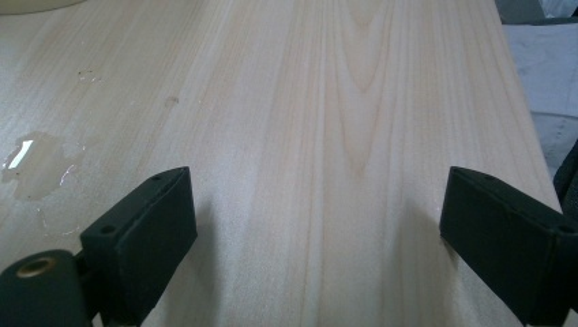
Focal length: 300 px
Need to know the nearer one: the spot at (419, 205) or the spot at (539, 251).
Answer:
spot at (539, 251)
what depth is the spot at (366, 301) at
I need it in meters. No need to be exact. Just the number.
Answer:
0.09
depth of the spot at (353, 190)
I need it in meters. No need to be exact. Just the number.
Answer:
0.11
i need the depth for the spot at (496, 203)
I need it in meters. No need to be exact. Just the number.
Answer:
0.07
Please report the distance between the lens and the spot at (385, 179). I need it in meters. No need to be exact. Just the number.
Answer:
0.11
